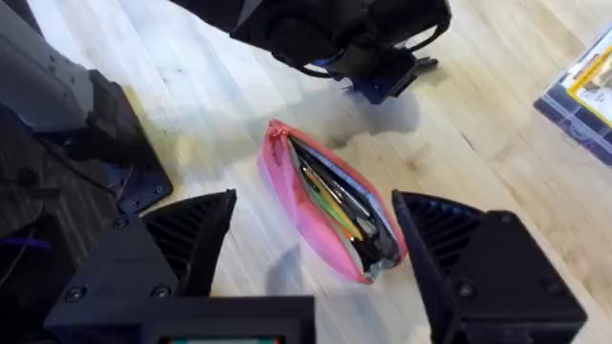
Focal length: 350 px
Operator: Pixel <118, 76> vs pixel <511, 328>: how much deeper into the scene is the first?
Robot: Just about 43.9 centimeters.
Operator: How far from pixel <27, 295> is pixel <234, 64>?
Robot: Somewhere around 145.4 centimeters.
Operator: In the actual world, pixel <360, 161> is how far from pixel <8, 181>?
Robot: Just about 169.2 centimeters.
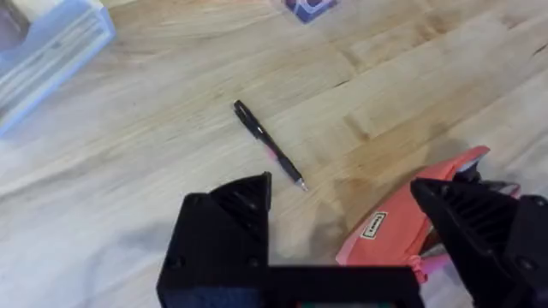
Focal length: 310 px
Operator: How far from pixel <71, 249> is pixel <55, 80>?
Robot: Somewhere around 19.1 centimeters.
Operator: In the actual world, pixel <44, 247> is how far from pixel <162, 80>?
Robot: Just about 22.3 centimeters.
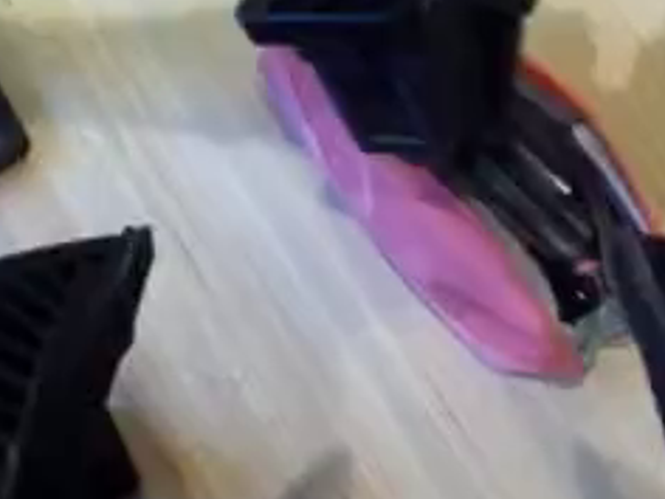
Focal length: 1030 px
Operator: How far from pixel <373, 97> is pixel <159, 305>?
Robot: Somewhere around 21.0 centimeters.
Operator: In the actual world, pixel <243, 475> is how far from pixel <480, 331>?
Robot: Just about 12.8 centimeters.
